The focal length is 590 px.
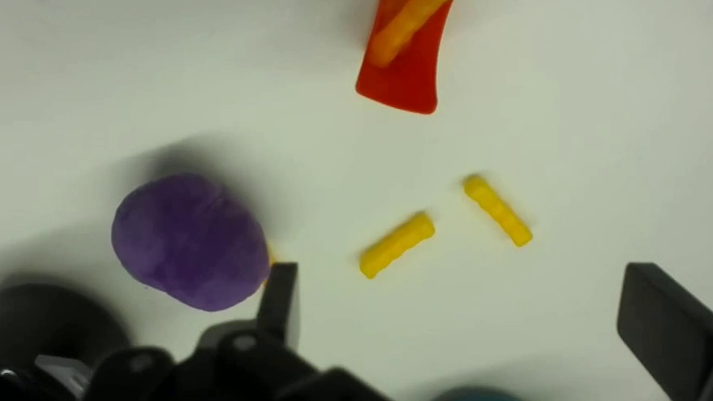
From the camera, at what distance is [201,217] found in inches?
12.10

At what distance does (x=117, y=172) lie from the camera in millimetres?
348

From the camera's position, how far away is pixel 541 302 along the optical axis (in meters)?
0.396

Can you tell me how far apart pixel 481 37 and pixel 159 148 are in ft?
0.625

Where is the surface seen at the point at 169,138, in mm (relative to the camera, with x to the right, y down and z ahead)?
(-107, -36, 340)

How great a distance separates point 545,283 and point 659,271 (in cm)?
24.8

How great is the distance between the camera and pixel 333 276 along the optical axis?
15.07 inches

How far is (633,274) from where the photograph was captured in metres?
0.154

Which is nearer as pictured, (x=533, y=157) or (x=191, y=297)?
(x=191, y=297)

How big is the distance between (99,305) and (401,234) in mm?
203

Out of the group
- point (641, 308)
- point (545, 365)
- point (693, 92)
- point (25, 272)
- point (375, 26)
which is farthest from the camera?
point (545, 365)

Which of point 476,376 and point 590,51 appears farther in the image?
point 476,376

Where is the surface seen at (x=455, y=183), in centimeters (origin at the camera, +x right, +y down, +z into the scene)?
(5.9, -1.0, 35.8)

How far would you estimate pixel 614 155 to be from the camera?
1.160 feet

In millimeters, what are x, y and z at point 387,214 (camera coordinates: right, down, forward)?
(19, 9, 365)

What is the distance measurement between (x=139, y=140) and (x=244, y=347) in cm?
25.7

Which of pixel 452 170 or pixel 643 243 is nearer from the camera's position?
pixel 452 170

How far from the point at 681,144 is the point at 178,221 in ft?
0.943

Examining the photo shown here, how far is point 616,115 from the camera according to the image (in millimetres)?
343

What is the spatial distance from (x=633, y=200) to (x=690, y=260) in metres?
0.063

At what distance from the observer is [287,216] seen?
363 millimetres

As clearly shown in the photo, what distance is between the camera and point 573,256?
38.2 centimetres

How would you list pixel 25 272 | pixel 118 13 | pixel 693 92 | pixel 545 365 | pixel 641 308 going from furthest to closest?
1. pixel 545 365
2. pixel 25 272
3. pixel 693 92
4. pixel 118 13
5. pixel 641 308
